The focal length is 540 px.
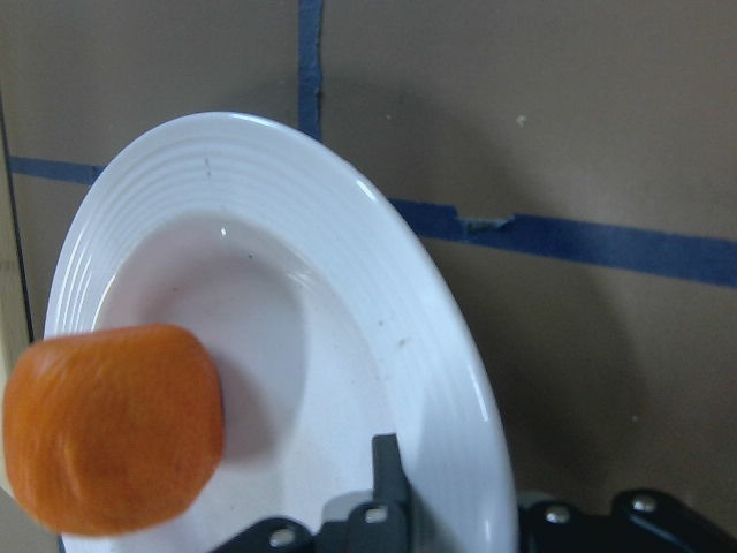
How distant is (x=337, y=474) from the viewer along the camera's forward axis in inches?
6.74

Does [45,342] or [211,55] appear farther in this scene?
[211,55]

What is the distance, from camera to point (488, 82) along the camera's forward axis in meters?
0.136

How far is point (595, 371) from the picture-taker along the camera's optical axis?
134 millimetres

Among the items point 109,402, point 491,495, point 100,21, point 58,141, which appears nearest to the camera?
point 491,495

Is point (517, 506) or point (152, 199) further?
point (152, 199)

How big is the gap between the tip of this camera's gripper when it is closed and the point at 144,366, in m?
0.086

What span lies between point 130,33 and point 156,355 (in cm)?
13.9

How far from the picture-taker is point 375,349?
124 mm

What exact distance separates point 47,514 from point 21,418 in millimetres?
29

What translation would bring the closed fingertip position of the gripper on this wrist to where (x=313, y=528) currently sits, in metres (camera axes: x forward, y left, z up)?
(0.018, 0.031, -0.026)

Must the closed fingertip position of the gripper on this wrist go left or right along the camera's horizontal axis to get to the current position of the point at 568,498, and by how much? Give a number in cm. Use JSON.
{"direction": "right", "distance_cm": 4.2}

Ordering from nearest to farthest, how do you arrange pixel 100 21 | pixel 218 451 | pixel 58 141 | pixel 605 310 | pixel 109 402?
pixel 605 310
pixel 109 402
pixel 218 451
pixel 100 21
pixel 58 141

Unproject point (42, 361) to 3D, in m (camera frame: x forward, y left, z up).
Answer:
(0.154, 0.095, -0.024)

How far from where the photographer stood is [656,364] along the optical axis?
12.5 cm

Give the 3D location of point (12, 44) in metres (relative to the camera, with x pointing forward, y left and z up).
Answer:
(0.284, 0.192, 0.124)

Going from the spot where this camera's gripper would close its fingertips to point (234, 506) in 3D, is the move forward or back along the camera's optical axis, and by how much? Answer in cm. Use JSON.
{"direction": "forward", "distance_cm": 5.1}

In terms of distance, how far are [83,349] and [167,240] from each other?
0.042 meters

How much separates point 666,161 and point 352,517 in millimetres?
102

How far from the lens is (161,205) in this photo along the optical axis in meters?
0.168

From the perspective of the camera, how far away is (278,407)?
0.186m

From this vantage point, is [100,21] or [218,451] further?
[100,21]

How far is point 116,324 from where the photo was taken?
0.209 metres

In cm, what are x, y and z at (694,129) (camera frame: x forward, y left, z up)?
(11.2, -6.8, 3.1)

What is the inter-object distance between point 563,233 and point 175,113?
15.8 cm

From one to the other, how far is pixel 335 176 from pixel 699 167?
0.078 m

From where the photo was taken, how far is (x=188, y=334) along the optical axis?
0.186 meters
